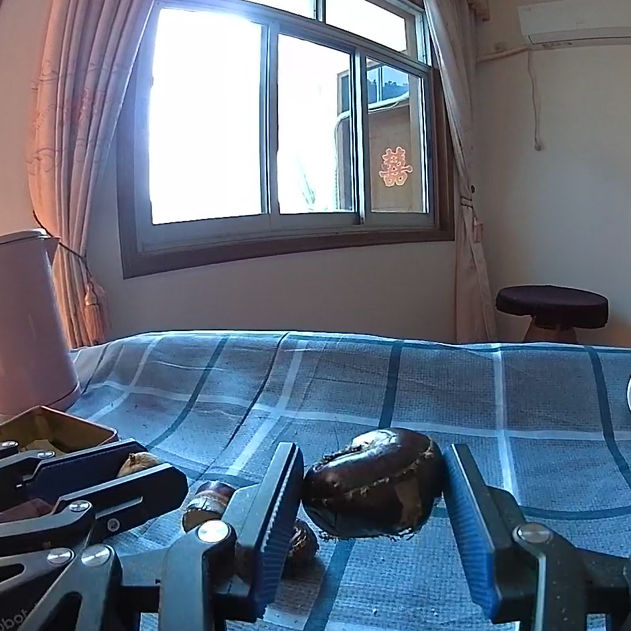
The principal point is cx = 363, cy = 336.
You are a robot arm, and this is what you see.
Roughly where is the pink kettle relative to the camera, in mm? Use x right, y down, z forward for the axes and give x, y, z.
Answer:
(-414, 21, 357)
